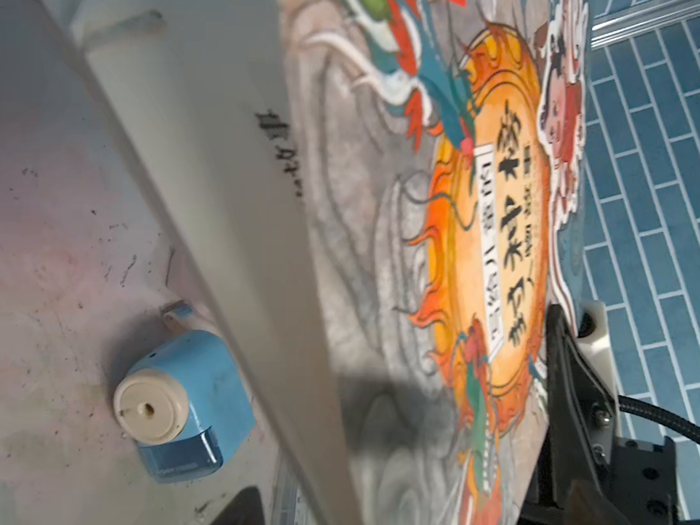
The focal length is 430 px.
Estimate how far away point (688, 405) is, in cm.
63.3
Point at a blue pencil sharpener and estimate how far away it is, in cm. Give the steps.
Position in the image: (180, 407)
Edges: (153, 351), (221, 465)
Span in pixels = sqrt((221 - 153)^2 + (465 - 351)^2) = 133 px
True span ≈ 8.8 cm
Depth = focal length * true span / span in pixels = 430 * 8.8 / 133 = 28.5 cm
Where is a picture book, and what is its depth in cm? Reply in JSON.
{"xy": [414, 235], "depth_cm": 8.3}
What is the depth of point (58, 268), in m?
0.28
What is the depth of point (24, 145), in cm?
27.4
